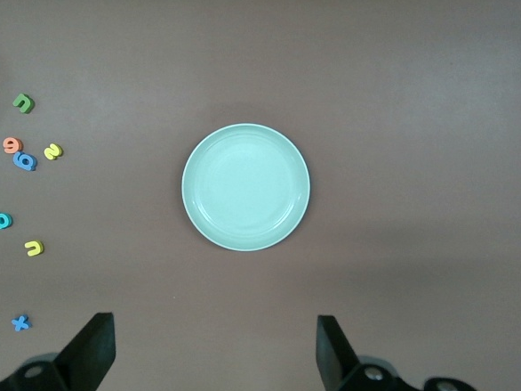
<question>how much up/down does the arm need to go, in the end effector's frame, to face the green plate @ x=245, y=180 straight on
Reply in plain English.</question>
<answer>In the gripper frame, the vertical correction needed to align with the green plate is 1.6 inches up.</answer>
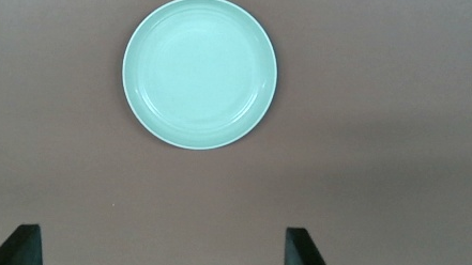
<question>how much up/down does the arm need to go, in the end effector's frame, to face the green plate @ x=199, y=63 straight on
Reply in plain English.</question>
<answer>In the gripper frame, the vertical correction needed to align with the green plate is 1.7 inches up.</answer>
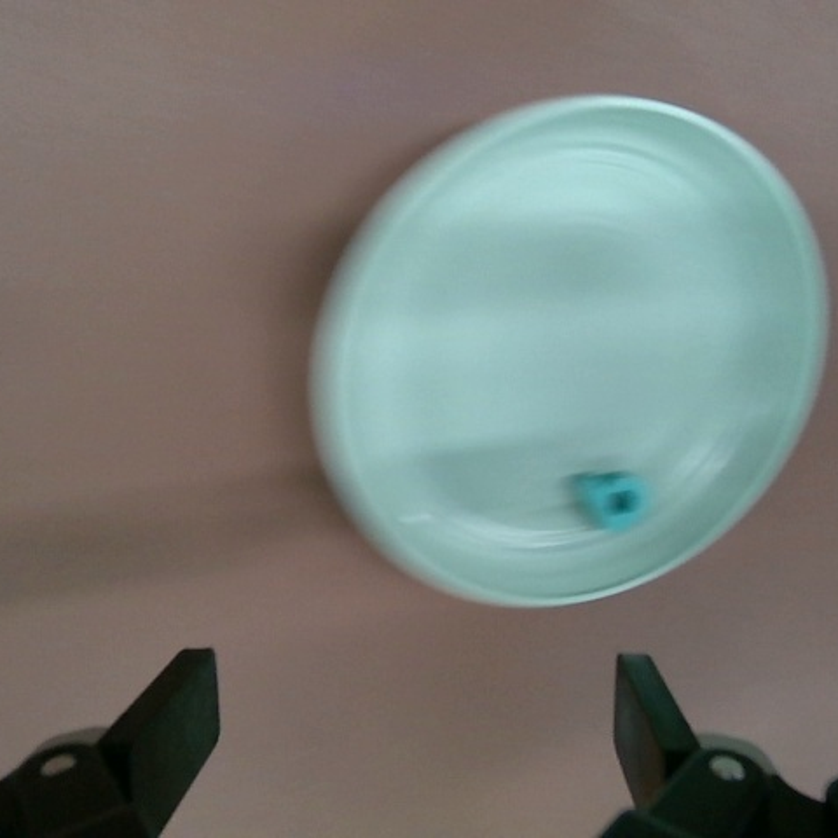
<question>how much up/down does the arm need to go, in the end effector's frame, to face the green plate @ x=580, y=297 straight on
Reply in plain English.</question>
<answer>In the gripper frame, the vertical correction needed to align with the green plate is 3.8 inches up.</answer>
